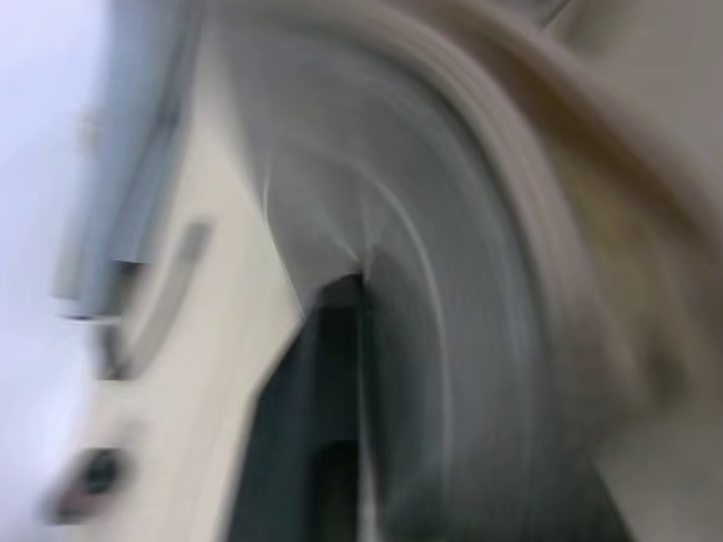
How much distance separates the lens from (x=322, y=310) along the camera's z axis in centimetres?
8.1

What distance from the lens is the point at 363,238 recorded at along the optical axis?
8.9 centimetres

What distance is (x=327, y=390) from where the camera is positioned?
67 mm

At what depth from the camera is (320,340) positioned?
0.075 m

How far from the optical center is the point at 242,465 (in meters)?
0.066
